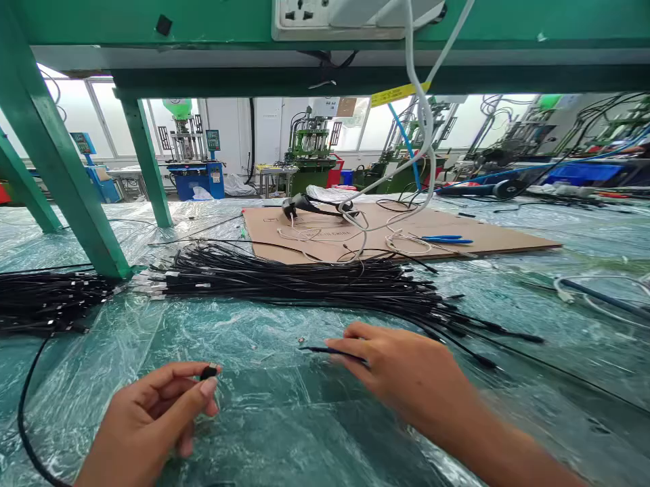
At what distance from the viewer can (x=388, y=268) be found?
524 mm

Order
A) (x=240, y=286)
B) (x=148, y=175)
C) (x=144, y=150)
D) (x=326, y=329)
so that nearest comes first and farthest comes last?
(x=326, y=329) < (x=240, y=286) < (x=144, y=150) < (x=148, y=175)

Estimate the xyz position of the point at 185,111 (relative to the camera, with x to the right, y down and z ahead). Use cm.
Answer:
(-159.6, -214.4, 209.2)

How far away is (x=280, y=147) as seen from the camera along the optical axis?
150.11 inches

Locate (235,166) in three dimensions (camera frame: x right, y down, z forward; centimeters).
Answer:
(-176.1, -211.7, 396.4)

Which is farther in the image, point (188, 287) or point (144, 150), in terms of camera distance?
point (144, 150)

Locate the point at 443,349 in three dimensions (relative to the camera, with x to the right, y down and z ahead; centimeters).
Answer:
(9.1, 11.8, 22.6)

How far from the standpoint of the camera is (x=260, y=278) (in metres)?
0.40

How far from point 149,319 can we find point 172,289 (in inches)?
2.98

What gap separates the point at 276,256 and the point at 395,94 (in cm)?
40.6

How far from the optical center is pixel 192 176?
2942 mm

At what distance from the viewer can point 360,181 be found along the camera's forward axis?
17.317 feet

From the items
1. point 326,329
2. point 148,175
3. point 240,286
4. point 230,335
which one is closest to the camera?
point 230,335

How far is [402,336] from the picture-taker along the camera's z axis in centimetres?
22.1

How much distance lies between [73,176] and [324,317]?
0.47 metres

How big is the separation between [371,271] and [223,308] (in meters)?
0.31

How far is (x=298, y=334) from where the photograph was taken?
0.32 m

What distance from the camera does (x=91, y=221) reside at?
0.755 feet

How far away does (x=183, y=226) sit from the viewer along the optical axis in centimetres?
62.1

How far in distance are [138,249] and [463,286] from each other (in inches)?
29.63

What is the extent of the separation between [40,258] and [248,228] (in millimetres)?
588

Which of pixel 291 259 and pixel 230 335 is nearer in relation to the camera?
pixel 230 335

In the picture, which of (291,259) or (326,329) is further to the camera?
(291,259)
